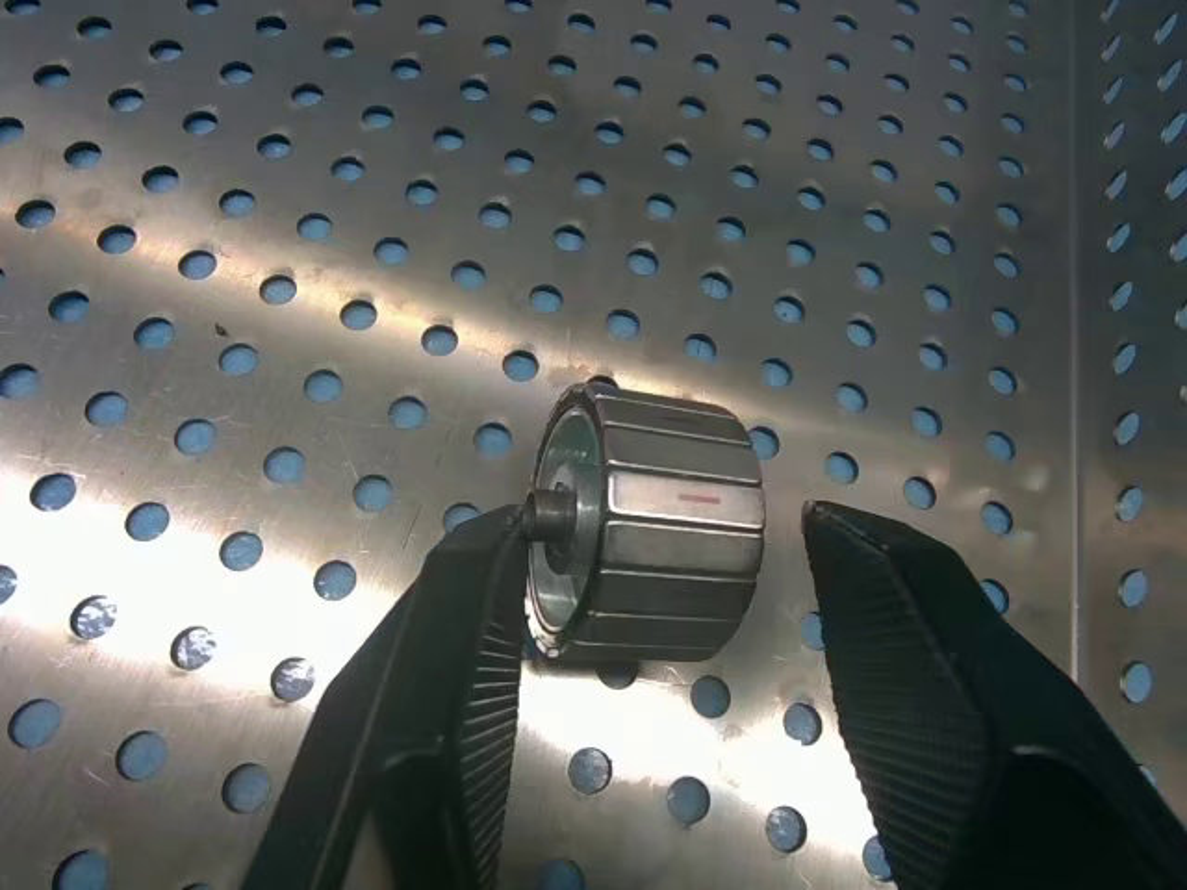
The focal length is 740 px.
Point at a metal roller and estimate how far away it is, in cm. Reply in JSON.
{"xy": [644, 514], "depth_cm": 10.6}
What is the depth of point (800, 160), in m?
0.191
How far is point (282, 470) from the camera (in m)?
0.141
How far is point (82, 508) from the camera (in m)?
0.132
